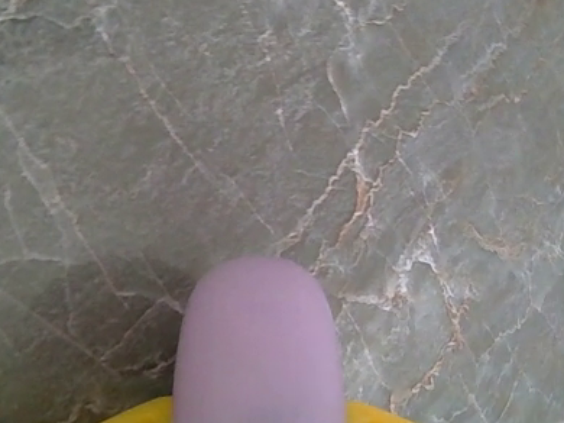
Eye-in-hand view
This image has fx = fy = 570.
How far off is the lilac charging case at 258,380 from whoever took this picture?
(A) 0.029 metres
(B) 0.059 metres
B
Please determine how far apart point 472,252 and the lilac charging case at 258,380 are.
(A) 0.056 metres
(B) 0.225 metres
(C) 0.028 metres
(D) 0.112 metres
D
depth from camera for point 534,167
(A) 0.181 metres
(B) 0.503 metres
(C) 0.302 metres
A
